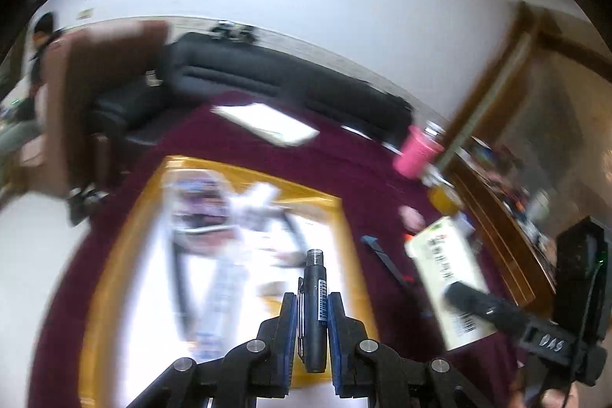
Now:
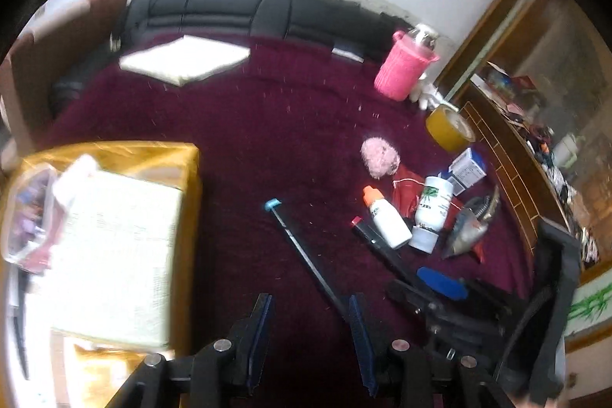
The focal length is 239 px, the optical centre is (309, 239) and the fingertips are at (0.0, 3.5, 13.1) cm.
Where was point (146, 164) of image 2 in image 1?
[301, 199]
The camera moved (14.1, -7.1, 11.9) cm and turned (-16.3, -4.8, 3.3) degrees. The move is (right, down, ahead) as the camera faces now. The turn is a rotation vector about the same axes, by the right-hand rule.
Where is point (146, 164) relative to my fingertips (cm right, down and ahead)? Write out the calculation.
Same point in image 1: (301, 199)
Lens distortion: too large to triangulate
Depth by eye ≈ 15.5 cm
Right of the camera ≈ -13.4 cm
Down from the camera ≈ -6.2 cm
Offset = (right, down, depth) − fingertips = (-13.4, -6.2, 15.5) − (0.0, 3.5, 13.1) = (-13.4, -9.7, 2.4) cm
Between the fingers? no
